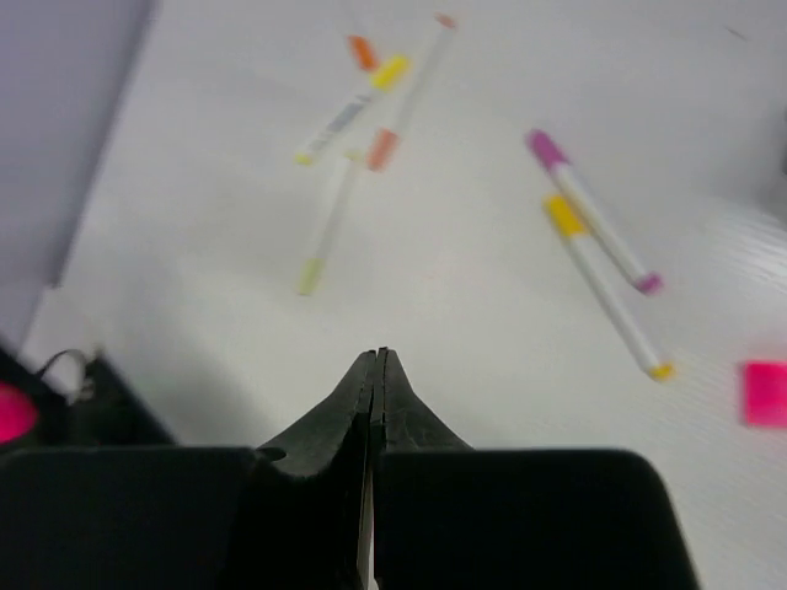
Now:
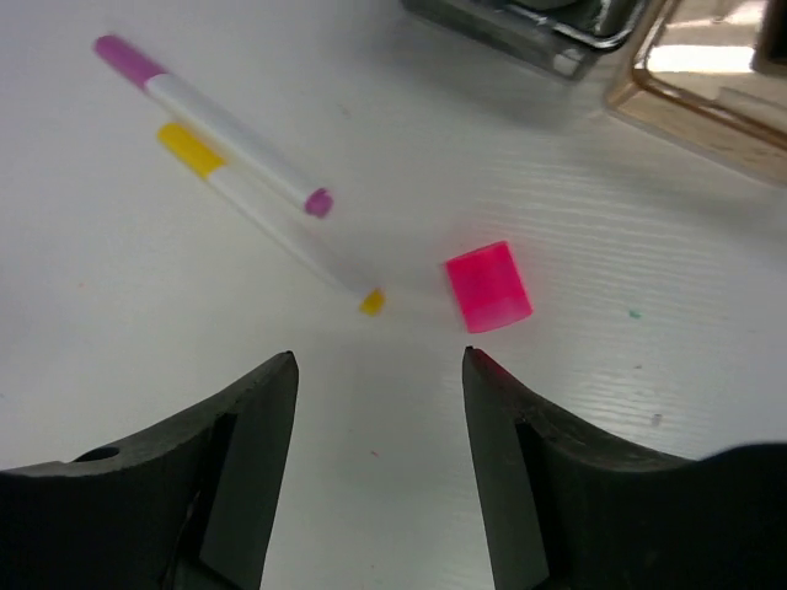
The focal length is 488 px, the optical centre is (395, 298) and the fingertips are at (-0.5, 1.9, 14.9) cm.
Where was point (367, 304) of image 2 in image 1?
[655, 372]
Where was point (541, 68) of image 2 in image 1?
out of view
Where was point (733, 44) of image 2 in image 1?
out of view
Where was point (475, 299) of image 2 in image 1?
[759, 398]
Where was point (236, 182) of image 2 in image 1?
[593, 246]
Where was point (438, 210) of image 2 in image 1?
[756, 324]
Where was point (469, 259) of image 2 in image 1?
[765, 366]
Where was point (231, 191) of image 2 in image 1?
[587, 251]
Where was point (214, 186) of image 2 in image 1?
[573, 245]
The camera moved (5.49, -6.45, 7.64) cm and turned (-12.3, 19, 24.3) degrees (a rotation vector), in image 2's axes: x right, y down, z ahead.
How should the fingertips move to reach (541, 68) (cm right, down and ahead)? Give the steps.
In image 1: out of view, so can't triangulate
Depth ≈ 17.9 cm
Right of the camera = (x − centre x) × depth ÷ focal length = (541 − 395) × 17.9 ÷ 488 = 5.4 cm
Down from the camera = (y − centre y) × depth ÷ focal length = (68 − 298) × 17.9 ÷ 488 = -8.4 cm
Offset = (right, down, depth) − fingertips = (5.4, -8.4, 17.9) − (-0.5, 1.9, 14.9) = (5.9, -10.3, 3.0) cm
Would closing now pinch that exact spot? no
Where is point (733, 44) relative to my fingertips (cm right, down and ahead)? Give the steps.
In image 1: out of view, so can't triangulate
Depth ≈ 16.1 cm
Right of the camera ≈ 11.3 cm
Down from the camera ≈ -8.5 cm
Offset = (right, down, depth) − fingertips = (11.3, -8.5, 16.1) − (-0.5, 1.9, 14.9) = (11.8, -10.4, 1.2) cm
Would closing now pinch that exact spot? no
